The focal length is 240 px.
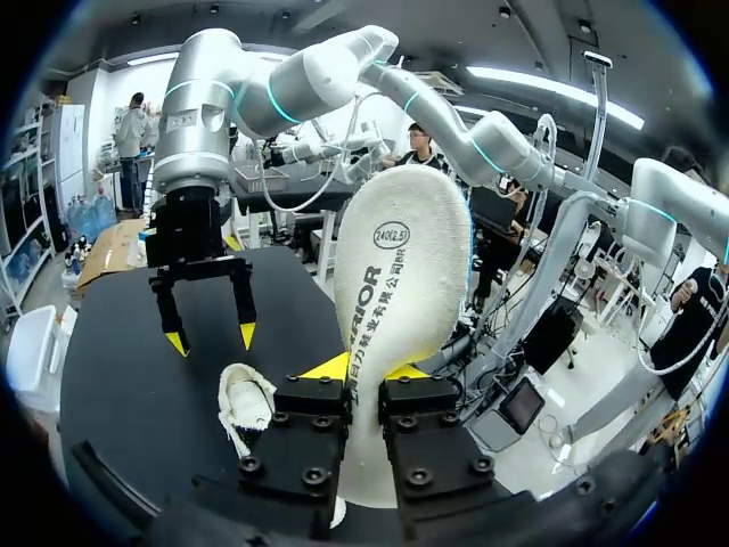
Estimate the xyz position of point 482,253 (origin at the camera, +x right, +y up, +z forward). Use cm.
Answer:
(97.6, 12.2, 187.1)

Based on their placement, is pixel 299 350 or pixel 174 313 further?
pixel 299 350

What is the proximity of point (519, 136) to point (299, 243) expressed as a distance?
1806mm

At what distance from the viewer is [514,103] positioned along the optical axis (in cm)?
289.7

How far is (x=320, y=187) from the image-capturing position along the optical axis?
1369mm

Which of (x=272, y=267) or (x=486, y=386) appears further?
(x=486, y=386)

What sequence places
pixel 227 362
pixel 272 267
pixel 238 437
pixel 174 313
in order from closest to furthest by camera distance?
pixel 238 437 < pixel 174 313 < pixel 227 362 < pixel 272 267

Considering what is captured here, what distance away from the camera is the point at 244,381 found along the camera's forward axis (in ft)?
0.990

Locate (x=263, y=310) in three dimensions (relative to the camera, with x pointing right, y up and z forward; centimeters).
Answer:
(-21.5, -8.9, 46.7)

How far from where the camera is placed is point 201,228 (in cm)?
20.3

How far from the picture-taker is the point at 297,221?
2.027m

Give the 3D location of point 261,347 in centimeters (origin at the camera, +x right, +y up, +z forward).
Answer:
(-19.0, -14.3, 39.0)

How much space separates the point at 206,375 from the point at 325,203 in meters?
1.203

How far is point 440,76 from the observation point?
10.076ft

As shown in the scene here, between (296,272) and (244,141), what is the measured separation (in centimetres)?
372.6

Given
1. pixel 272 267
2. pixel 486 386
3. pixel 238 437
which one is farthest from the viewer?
pixel 486 386

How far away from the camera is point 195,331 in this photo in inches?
14.55

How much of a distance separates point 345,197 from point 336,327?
109.5 centimetres

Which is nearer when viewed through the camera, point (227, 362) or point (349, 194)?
point (227, 362)

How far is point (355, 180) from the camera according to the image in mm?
1889

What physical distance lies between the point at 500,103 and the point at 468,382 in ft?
15.046

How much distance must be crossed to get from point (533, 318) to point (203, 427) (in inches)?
43.86

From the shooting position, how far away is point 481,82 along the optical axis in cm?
285.6
